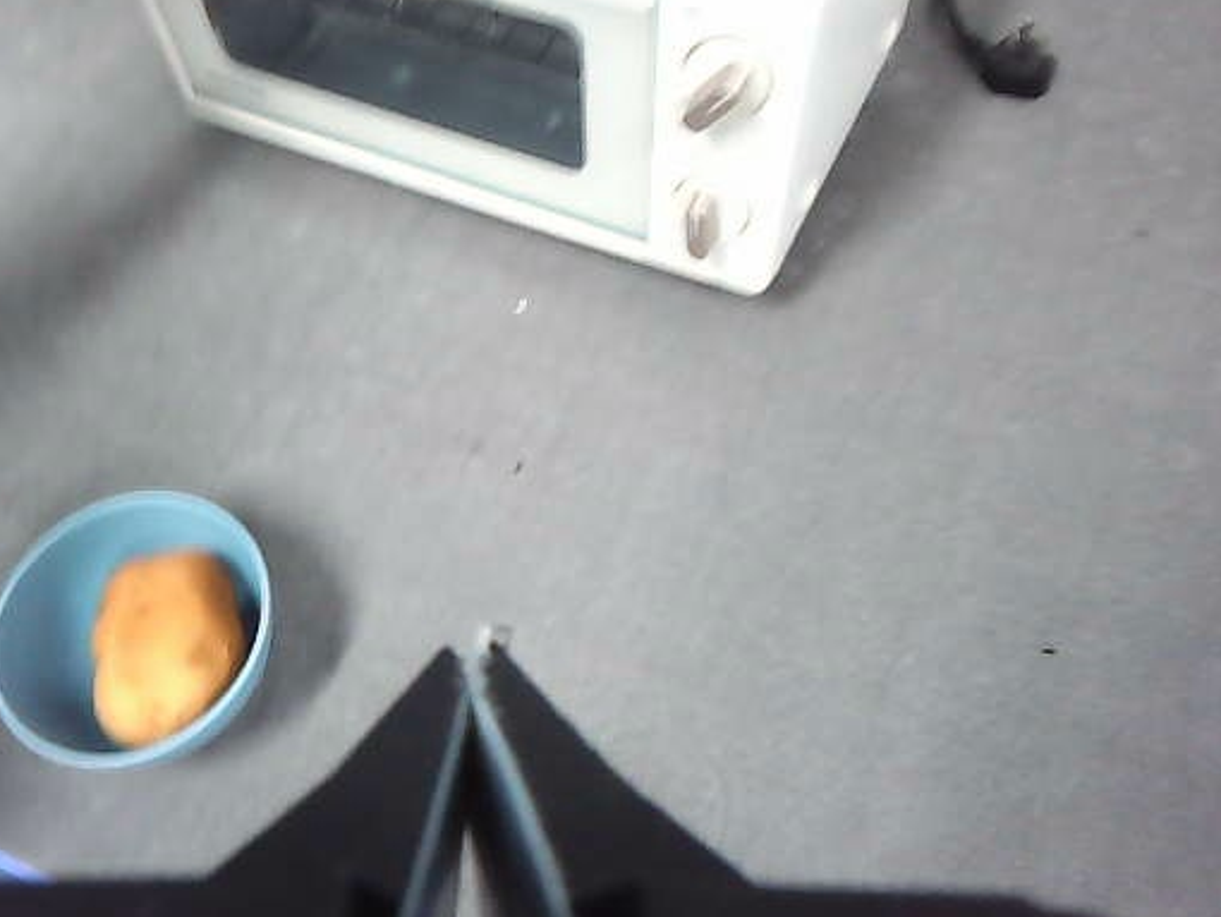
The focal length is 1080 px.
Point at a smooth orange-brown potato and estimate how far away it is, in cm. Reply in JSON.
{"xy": [168, 645], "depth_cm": 45.2}
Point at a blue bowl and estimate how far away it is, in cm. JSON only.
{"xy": [46, 609], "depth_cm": 48.6}
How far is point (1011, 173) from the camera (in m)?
0.601
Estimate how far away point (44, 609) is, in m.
0.484
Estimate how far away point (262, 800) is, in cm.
47.4
